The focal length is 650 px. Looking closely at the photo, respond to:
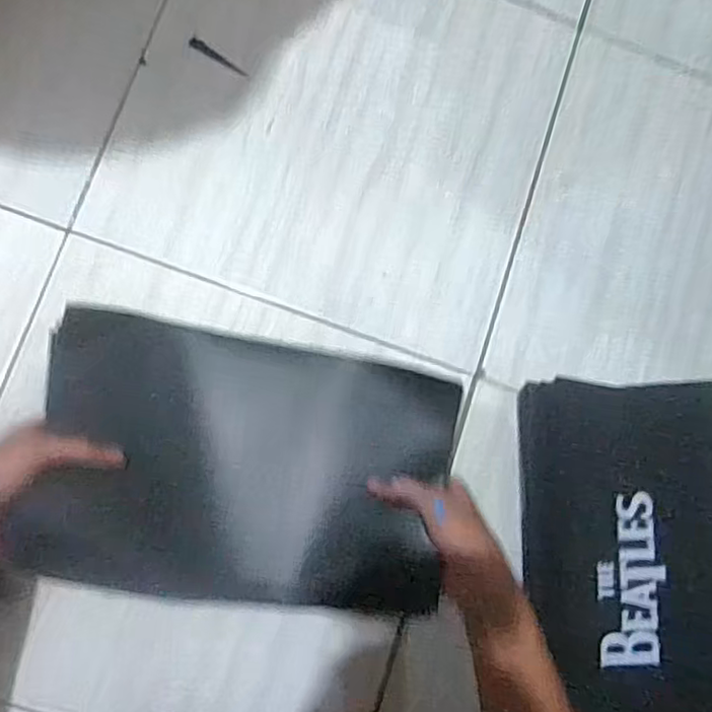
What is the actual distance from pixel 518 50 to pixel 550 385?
35.6cm

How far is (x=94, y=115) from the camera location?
2.089 ft

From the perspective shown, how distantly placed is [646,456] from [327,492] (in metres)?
0.311

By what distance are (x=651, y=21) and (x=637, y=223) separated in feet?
0.757

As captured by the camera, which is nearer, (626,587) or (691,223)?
(626,587)

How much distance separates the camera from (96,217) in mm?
611

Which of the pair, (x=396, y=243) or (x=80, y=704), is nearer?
(x=80, y=704)

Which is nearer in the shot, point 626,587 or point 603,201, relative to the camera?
point 626,587

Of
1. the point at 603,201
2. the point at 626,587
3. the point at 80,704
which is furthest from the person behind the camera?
the point at 603,201

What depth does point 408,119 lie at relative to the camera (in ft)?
2.239

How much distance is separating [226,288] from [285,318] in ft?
0.199

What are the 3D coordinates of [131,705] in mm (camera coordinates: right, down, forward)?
(-191, 298, 525)

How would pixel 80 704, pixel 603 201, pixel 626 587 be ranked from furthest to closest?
pixel 603 201
pixel 626 587
pixel 80 704

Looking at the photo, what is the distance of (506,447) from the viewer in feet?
2.036

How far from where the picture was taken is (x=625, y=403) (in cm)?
62.3

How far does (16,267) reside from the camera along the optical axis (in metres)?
0.589

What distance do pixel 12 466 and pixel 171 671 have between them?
0.237 meters

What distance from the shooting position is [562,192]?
0.686 meters

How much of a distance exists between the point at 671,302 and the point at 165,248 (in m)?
0.505

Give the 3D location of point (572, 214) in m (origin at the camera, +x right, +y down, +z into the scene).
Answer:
(0.219, -0.140, 0.680)

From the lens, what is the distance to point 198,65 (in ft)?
2.145

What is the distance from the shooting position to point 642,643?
22.64 inches

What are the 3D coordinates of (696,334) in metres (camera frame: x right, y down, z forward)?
(0.350, -0.019, 0.678)
